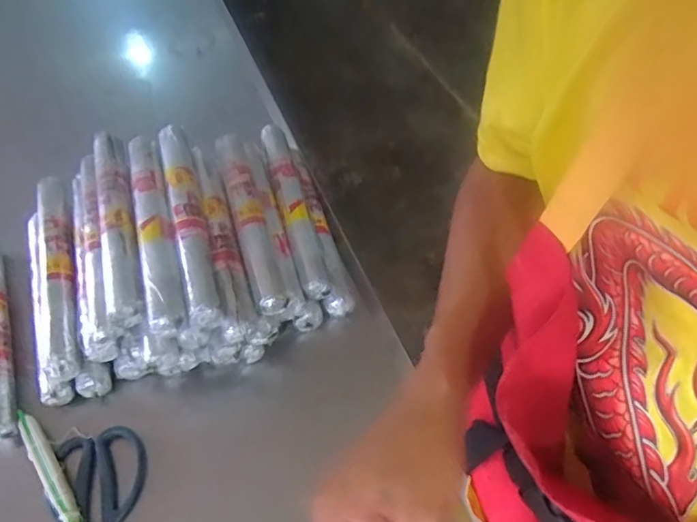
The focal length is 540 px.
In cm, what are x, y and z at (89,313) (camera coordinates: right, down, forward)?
(-27.7, 5.6, 57.8)

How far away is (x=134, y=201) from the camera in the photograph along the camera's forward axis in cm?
61.7

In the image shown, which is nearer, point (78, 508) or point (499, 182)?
point (499, 182)

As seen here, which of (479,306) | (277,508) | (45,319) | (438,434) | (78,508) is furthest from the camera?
(277,508)

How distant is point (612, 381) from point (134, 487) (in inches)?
17.91

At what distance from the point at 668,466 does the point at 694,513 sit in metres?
0.022

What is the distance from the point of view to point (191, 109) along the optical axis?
1203 mm

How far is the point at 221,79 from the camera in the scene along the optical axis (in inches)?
48.52

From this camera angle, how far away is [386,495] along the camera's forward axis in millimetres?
279

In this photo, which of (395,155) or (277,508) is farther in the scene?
(395,155)

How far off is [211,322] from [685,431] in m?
0.405

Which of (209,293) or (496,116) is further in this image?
(209,293)

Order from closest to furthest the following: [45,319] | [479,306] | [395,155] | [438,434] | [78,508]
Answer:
[438,434] < [479,306] < [78,508] < [45,319] < [395,155]

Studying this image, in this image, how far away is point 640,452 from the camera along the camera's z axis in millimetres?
280

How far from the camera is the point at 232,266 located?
58.8 centimetres

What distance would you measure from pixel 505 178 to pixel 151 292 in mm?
346

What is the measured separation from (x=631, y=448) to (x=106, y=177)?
1.927 ft

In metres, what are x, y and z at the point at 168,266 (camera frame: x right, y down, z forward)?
(-0.185, 0.005, 0.555)

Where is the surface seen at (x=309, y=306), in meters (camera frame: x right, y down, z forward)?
(-0.045, 0.052, 0.618)

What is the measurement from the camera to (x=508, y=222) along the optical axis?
0.391 metres

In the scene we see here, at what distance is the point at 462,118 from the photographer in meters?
2.153

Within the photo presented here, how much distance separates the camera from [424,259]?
5.990ft

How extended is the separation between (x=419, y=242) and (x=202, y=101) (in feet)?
2.966
